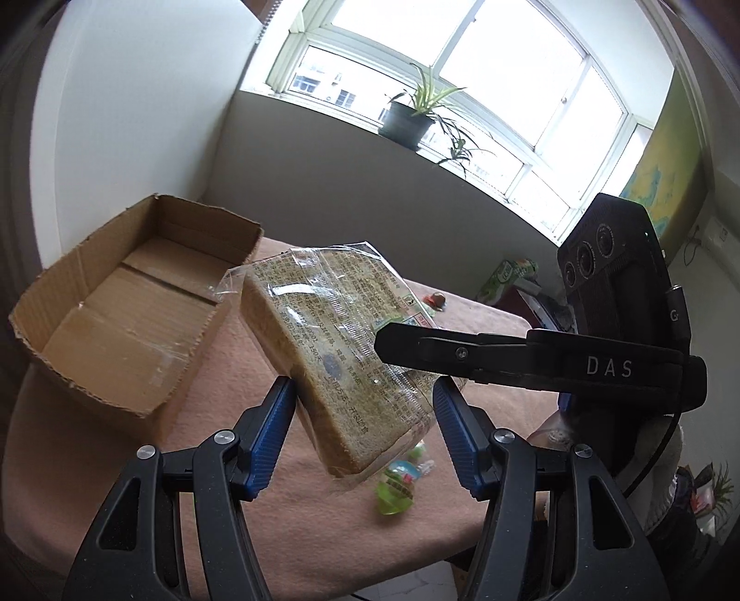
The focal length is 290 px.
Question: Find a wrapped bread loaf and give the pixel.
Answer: [324, 333]

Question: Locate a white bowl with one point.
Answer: white bowl not found

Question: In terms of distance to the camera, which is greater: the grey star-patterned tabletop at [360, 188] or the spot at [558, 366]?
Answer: not in frame

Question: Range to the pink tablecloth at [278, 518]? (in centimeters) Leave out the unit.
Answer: 15

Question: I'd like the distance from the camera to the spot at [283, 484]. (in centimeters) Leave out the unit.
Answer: 17

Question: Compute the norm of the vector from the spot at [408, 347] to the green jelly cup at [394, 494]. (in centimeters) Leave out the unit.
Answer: 16

